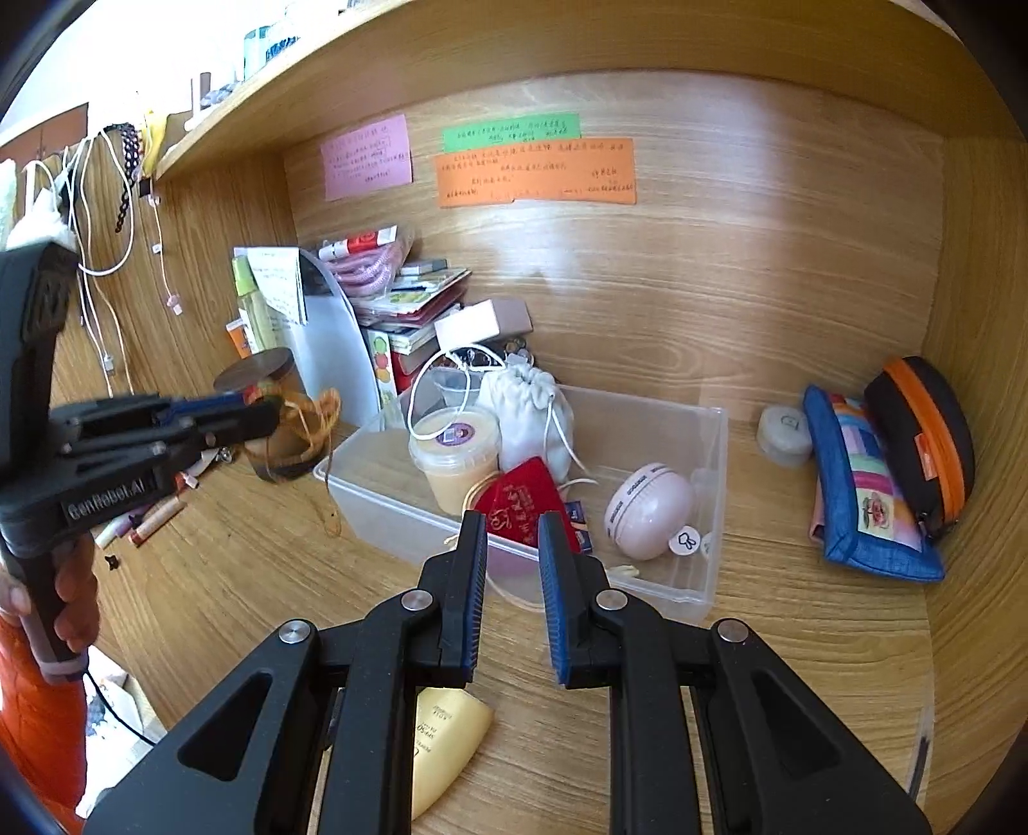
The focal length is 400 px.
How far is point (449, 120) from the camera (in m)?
0.31
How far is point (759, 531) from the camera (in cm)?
25.8
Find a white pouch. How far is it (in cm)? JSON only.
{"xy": [527, 411], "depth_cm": 27.0}
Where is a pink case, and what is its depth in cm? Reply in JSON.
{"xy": [649, 510], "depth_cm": 22.0}
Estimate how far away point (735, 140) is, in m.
0.23
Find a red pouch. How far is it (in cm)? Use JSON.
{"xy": [524, 507], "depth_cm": 26.0}
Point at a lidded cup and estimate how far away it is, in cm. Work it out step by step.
Location: (454, 449)
Endpoints: (425, 475), (500, 434)
Size in pixels = √((500 − 425)² + (475 − 434)²) = 85 px
Actual size ≈ 6.0 cm
Depth = focal length × actual size / size in pixels = 400 × 6.0 / 85 = 28.2 cm
